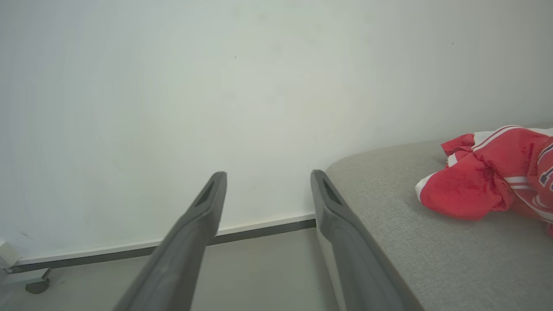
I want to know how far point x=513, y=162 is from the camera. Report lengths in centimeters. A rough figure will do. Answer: Around 25 centimeters.
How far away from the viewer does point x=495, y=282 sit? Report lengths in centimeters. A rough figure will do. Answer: Looks like 21 centimeters.
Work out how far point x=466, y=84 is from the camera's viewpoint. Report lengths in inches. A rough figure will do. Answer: That's 23 inches.
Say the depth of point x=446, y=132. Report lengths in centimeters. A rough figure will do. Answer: About 64 centimeters.
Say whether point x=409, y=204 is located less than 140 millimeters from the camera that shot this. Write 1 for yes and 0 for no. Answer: 0
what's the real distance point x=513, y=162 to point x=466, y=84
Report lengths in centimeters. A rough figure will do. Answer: 47 centimeters
